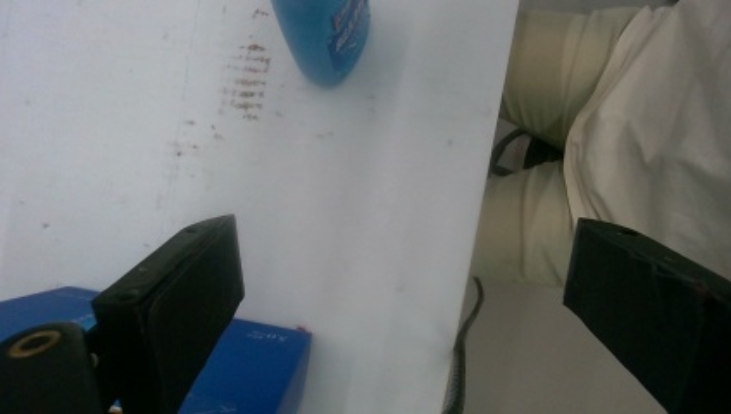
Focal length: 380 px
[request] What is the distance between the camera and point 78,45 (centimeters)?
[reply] Roughly 35.9 centimeters from the viewpoint.
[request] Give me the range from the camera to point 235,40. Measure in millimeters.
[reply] That's 356 millimeters.
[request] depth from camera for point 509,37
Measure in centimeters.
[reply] Point 509,37 sits about 35.1 centimeters away.
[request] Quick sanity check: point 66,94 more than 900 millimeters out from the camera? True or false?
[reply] False.
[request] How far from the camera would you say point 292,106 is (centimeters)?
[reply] That's 35.5 centimeters.
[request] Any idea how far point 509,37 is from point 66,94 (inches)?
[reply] 16.9 inches
